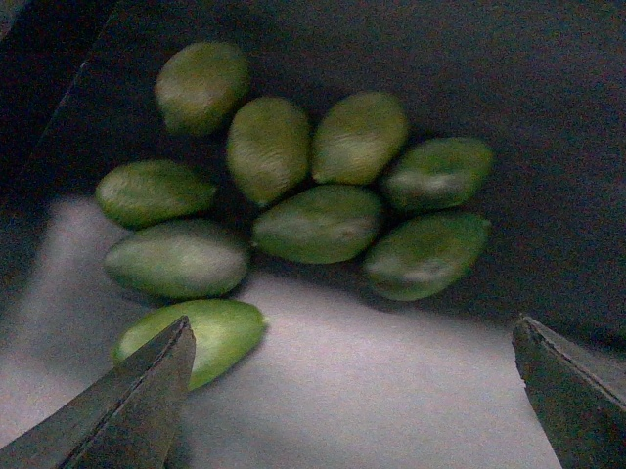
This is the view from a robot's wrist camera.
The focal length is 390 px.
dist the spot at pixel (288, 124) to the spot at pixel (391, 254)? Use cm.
Around 11.7 cm, point to point.
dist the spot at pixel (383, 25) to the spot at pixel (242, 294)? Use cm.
Around 28.1 cm, point to point.
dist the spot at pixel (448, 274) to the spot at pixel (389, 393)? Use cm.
Around 8.9 cm, point to point.
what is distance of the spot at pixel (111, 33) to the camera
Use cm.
About 36.5 cm from the camera.
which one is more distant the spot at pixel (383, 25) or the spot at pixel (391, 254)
It's the spot at pixel (383, 25).
